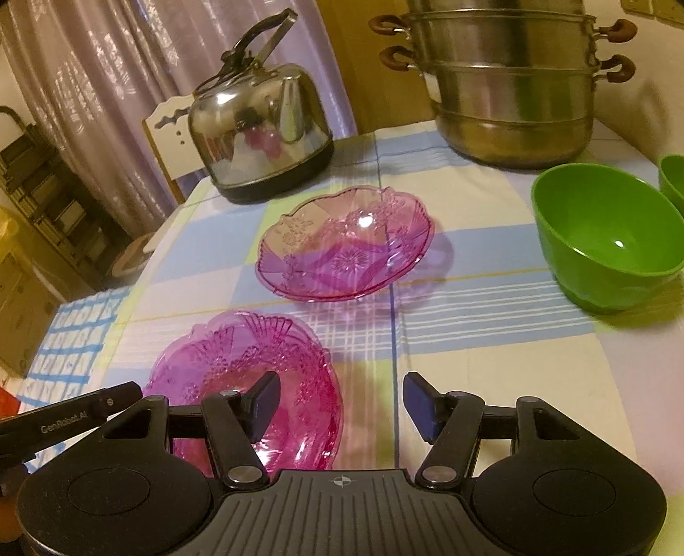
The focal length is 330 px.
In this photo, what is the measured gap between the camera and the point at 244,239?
0.44 metres

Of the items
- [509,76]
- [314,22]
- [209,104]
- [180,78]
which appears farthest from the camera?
[180,78]

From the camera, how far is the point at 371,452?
0.20 metres

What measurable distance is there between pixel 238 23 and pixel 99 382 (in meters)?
1.45

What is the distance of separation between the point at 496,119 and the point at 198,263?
0.43 metres

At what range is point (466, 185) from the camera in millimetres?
393

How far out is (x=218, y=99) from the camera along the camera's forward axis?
418 mm

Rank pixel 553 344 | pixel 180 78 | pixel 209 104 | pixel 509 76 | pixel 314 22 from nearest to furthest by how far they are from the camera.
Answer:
1. pixel 553 344
2. pixel 509 76
3. pixel 209 104
4. pixel 314 22
5. pixel 180 78

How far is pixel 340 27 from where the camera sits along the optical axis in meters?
0.47

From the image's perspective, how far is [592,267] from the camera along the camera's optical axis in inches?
6.75

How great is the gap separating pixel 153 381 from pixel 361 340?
18.4 centimetres

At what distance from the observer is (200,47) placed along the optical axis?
3.736ft

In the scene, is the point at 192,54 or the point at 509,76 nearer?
the point at 509,76

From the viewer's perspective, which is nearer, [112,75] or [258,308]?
[258,308]

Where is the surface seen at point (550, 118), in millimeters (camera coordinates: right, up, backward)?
(251, 198, -309)

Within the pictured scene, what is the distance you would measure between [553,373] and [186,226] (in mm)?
568

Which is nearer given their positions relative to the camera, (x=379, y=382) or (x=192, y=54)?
(x=379, y=382)

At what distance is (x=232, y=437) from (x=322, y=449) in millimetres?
130

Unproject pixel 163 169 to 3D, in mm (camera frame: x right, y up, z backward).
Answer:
(-916, 574, -1470)

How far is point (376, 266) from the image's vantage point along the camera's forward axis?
33.7 cm

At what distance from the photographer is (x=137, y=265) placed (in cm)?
161.5

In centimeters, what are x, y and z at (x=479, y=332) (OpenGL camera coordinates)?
(11.0, -4.3, -24.6)

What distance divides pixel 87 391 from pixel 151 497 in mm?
415
